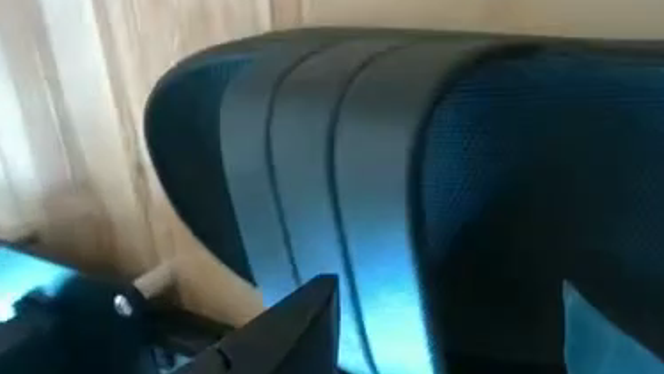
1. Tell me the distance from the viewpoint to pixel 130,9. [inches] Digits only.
9.6
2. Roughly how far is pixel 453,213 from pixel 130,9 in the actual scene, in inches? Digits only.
6.5
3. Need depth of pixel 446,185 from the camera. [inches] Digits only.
5.8
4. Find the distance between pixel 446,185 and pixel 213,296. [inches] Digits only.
6.6
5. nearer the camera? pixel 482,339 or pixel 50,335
pixel 482,339
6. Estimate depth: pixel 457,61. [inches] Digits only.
4.4
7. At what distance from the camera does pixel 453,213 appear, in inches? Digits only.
6.0
